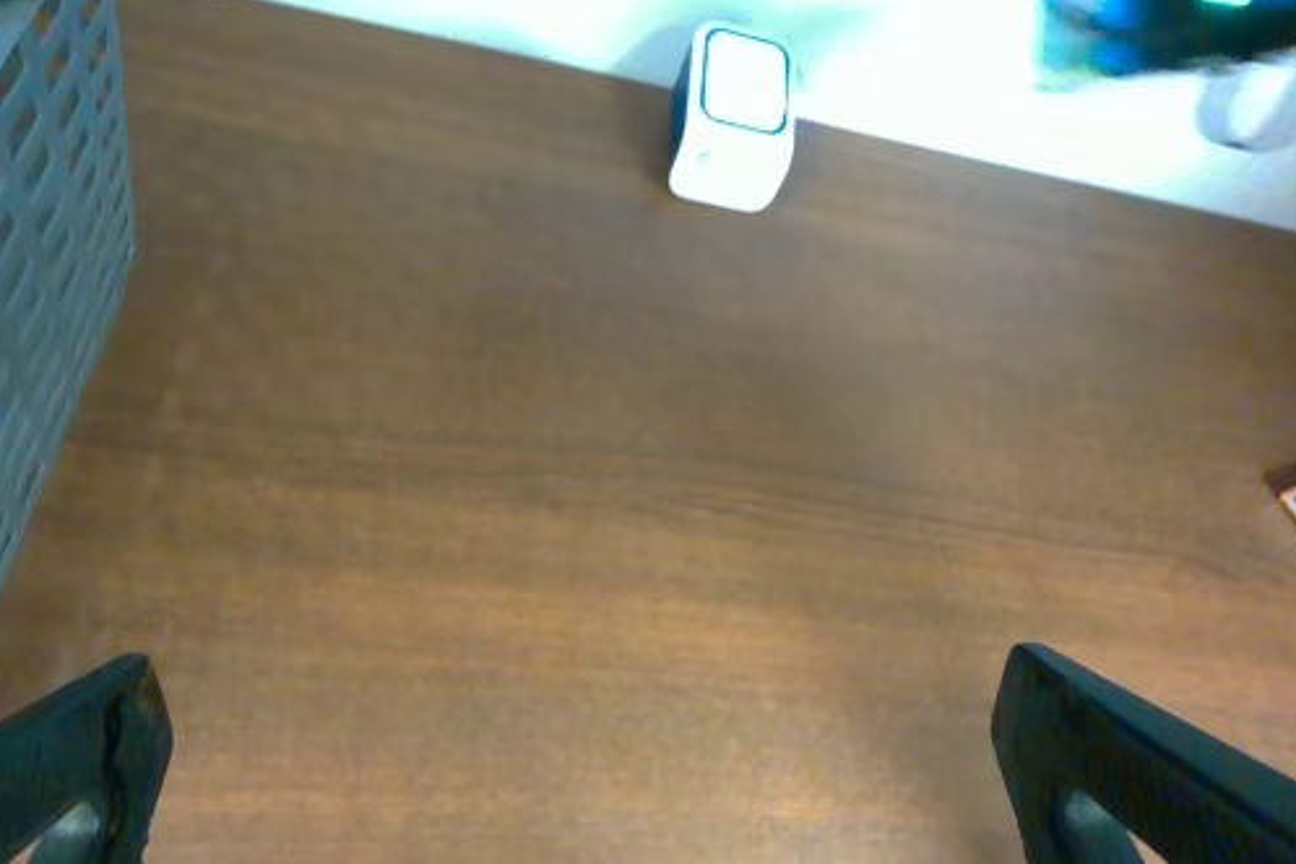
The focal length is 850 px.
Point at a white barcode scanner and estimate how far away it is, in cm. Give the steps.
Location: (732, 108)
Opposite edges: (725, 207), (740, 28)
Size in the image = √((740 - 725)² + (207 - 28)²) = 180 px
Physical size ≈ 14.1 cm
Depth = focal length · physical size / size in the image = 850 · 14.1 / 180 = 66.6 cm
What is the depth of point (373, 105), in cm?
65.3
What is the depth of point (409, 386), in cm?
53.7
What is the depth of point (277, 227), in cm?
57.3
